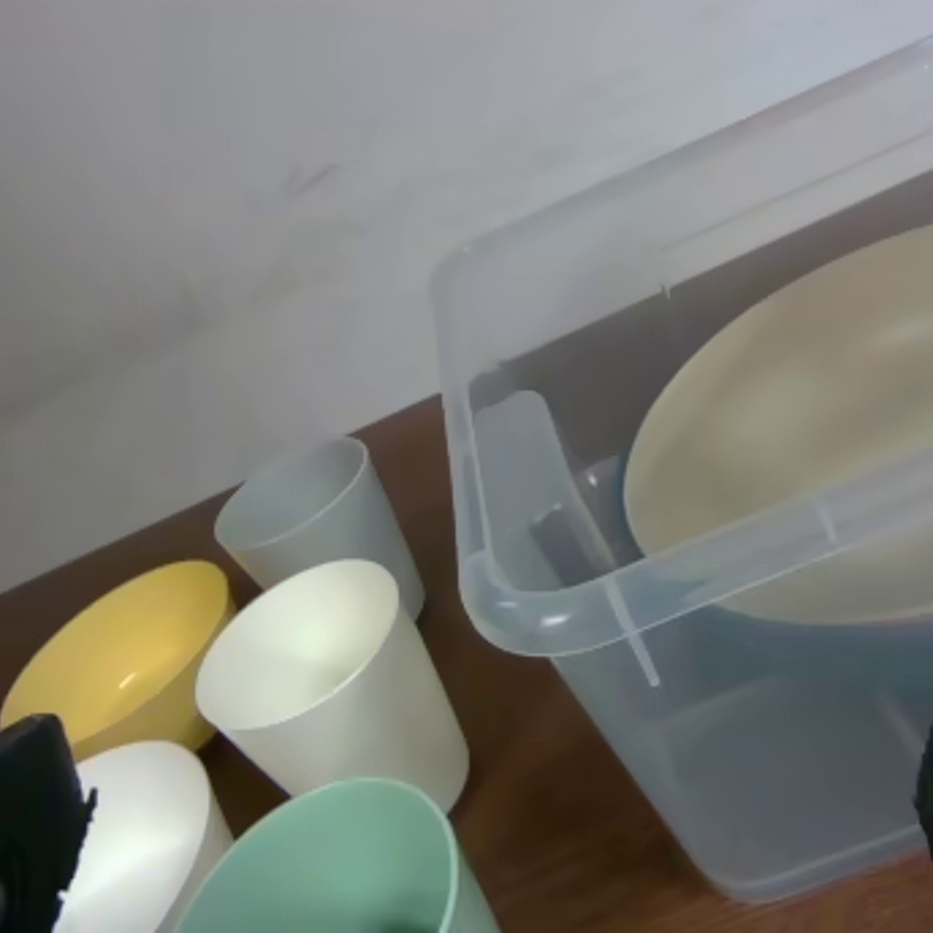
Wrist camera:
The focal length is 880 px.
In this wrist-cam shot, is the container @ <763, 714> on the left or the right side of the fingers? right
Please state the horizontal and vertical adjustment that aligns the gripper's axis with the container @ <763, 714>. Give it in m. right 0.057 metres, down 0.069 metres
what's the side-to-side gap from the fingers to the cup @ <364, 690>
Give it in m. left 0.044 metres
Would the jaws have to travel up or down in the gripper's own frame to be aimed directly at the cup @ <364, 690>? down
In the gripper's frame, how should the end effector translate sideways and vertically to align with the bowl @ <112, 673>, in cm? left 20.6 centimetres, down 23.2 centimetres
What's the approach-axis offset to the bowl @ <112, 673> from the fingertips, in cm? 28.3 centimetres
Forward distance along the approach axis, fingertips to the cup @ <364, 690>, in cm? 13.7 centimetres
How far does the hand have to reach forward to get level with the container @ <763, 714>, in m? 0.081 metres
